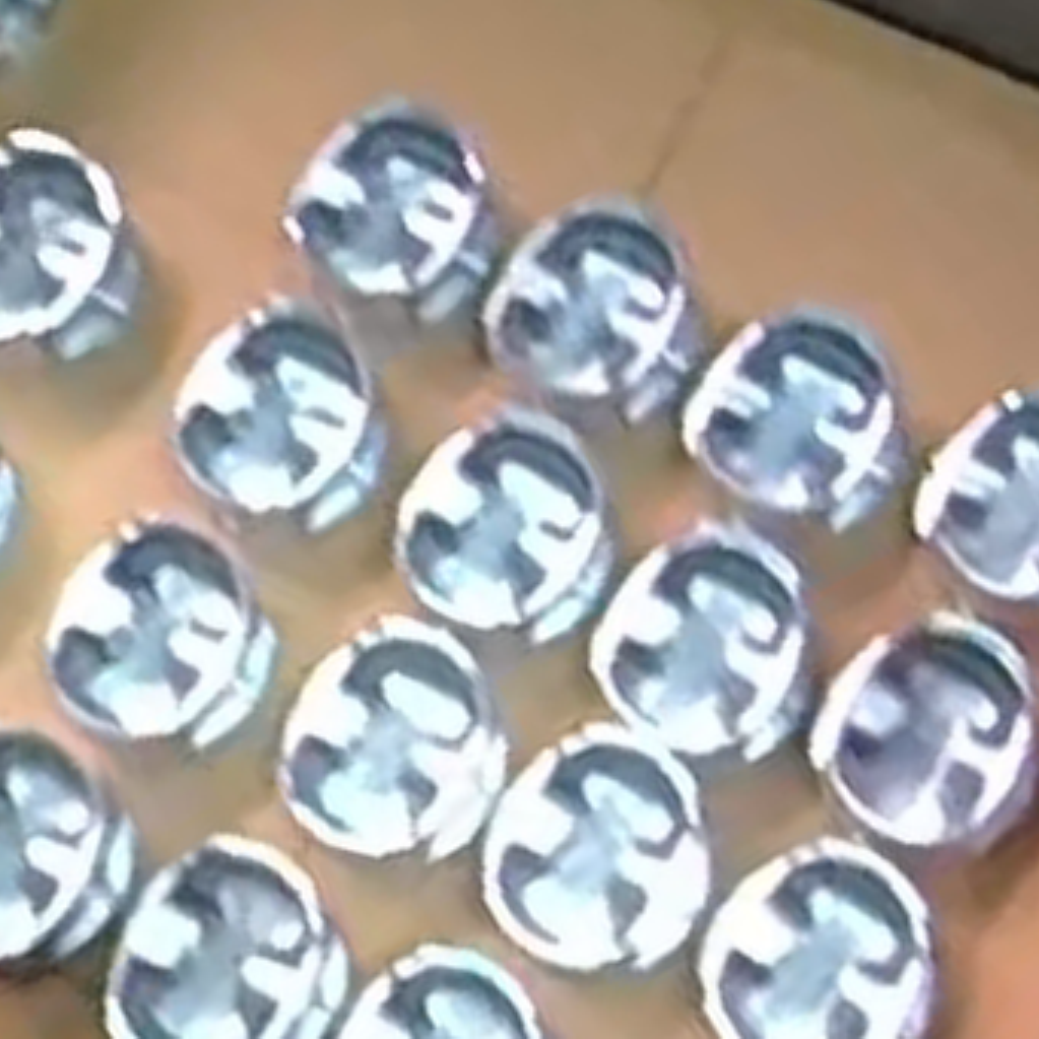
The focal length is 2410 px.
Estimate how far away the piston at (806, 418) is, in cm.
88.6
